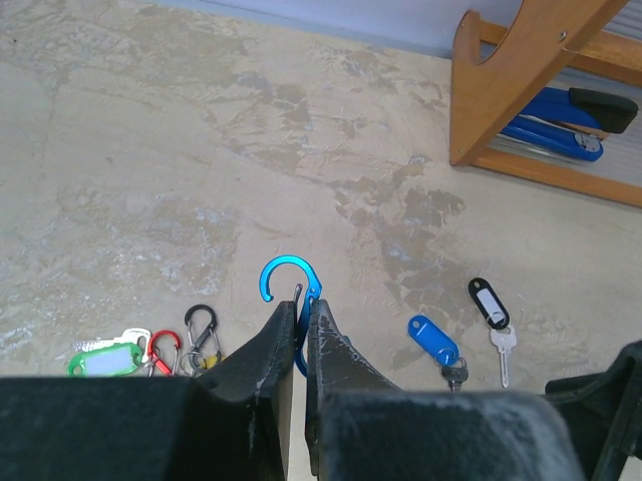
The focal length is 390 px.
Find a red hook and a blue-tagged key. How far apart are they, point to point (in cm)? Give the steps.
Red hook: at (156, 363), depth ~ 27.6 cm
Blue-tagged key: at (426, 335), depth ~ 31.9 cm
Gap across the image ~ 20.3 cm
Depth gap = 31.9 - 27.6 = 4.3 cm
Total distance = sqrt(gap across the image**2 + depth gap**2) = sqrt(20.3**2 + 4.3**2) = 20.8 cm
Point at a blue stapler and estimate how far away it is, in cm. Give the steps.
Pixel: (545, 122)
Edges: (560, 155), (577, 89)
Size in pixels = sqrt((577 - 560)**2 + (155 - 89)**2) = 68 px
True size ~ 6.6 cm
Depth = focal length * true size / size in pixels = 390 * 6.6 / 68 = 37.9 cm
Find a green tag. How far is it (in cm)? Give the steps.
Pixel: (118, 360)
Edges: (69, 364), (141, 357)
Size in pixels = sqrt((141 - 69)**2 + (364 - 357)**2) = 72 px
True size ~ 4.8 cm
Depth = focal length * true size / size in pixels = 390 * 4.8 / 72 = 26.0 cm
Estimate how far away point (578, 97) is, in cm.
36.5
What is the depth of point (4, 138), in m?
0.315
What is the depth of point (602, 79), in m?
0.462
